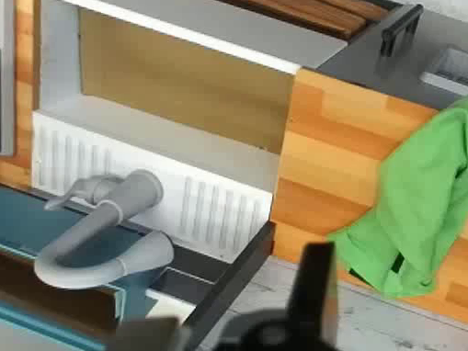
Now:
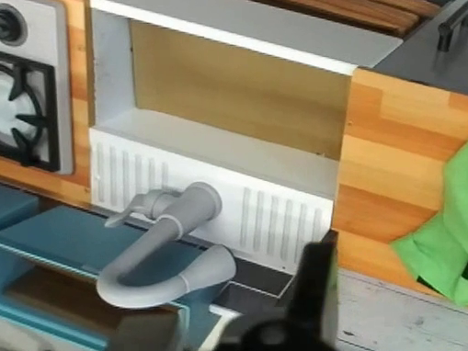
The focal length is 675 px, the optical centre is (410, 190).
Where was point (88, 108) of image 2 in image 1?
[33, 92]
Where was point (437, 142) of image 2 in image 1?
[373, 142]
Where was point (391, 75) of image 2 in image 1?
[333, 77]
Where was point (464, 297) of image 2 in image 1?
[393, 289]
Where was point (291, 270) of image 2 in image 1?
[229, 259]
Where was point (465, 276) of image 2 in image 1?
[394, 269]
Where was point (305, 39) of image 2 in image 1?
[252, 37]
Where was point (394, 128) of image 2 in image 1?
[333, 126]
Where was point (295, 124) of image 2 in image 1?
[239, 118]
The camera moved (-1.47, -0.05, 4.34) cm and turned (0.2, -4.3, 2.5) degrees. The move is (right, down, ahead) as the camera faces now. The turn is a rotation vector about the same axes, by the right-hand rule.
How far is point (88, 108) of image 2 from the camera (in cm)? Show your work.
In image 1: (33, 92)
Lens distortion: small
Without the rotation = (33, 92) rotated by (-0.2, 4.3, -2.5) degrees = (93, 113)
Disparity in x = 93 - 88 = 5 px, too small to triangulate
Depth ≈ 81.0 cm
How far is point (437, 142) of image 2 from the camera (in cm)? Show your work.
In image 1: (373, 142)
Lens distortion: small
Without the rotation = (373, 142) rotated by (-0.2, 4.3, -2.5) degrees = (422, 145)
Disparity in x = 422 - 437 = -15 px
Pixels from centre = 422 - 410 = 12 px
Depth = (focal length * move right - pixels from centre * move ahead) / disparity = (675 * (-1.47) - 12 * 4.34) / (-15) = (-992.25 - 52.08) / (-15) = -1044.33 / (-15) = 69.6 cm
